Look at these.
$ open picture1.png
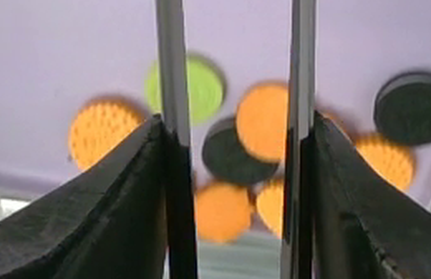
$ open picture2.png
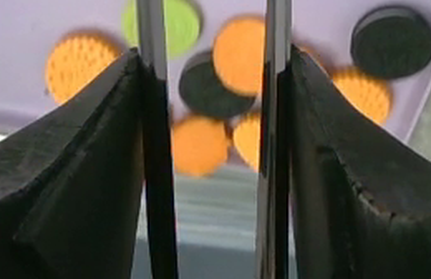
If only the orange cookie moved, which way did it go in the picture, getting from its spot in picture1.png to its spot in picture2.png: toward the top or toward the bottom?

toward the top

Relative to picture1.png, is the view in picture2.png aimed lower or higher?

lower

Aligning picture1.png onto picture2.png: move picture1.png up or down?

up

